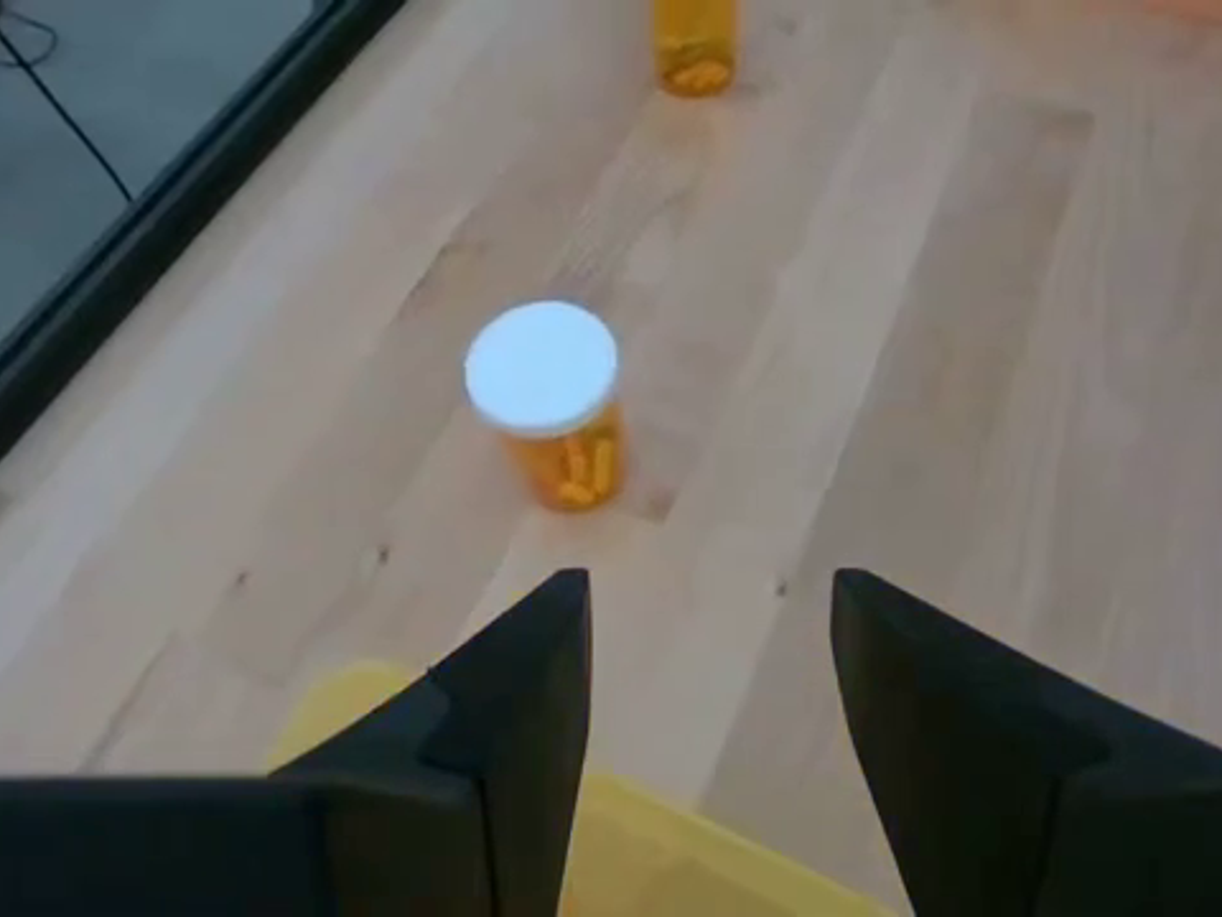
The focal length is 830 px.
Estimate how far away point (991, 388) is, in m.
0.298
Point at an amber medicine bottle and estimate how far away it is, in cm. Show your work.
Position in the image: (681, 54)
Opposite edges: (655, 48), (737, 48)
Size in pixels = 737 - 655 = 82 px
Real size ≈ 3.6 cm
Depth = focal length * real size / size in pixels = 830 * 3.6 / 82 = 36.4 cm
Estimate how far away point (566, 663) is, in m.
0.085
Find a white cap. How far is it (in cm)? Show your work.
Position in the image: (540, 360)
Opposite edges: (467, 369), (617, 369)
Size in pixels = 617 - 467 = 150 px
Real size ≈ 4.4 cm
Depth = focal length * real size / size in pixels = 830 * 4.4 / 150 = 24.3 cm
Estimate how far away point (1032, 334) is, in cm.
30.6
